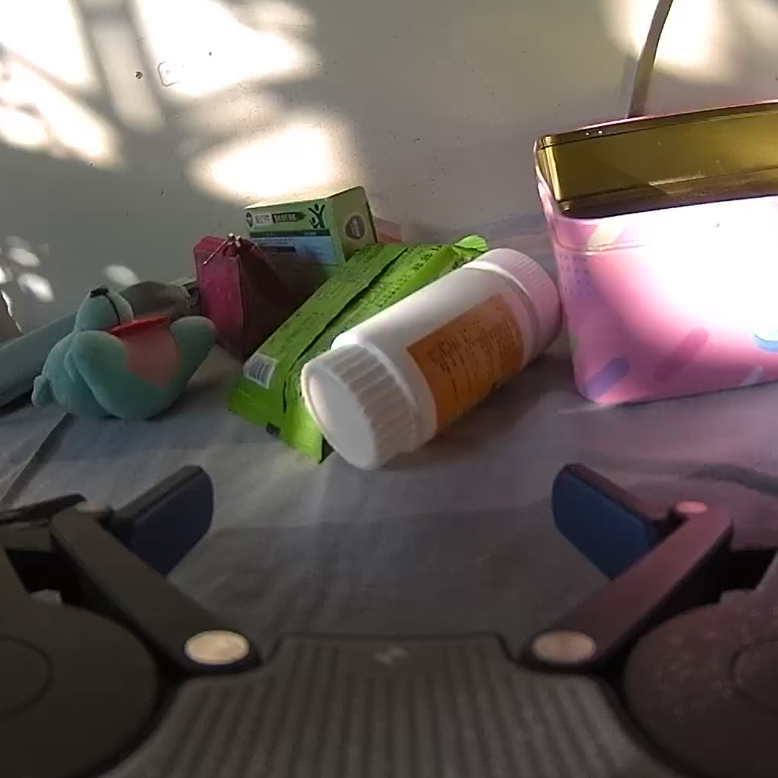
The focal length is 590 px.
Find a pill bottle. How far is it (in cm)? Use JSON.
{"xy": [422, 362], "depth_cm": 20.5}
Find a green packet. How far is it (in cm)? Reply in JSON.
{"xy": [382, 273], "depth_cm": 28.7}
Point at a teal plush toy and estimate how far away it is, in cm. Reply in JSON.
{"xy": [120, 366], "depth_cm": 28.1}
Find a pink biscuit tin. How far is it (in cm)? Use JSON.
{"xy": [746, 245], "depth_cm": 17.3}
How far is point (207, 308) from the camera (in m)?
0.397
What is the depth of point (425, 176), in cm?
51.2
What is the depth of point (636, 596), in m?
0.065
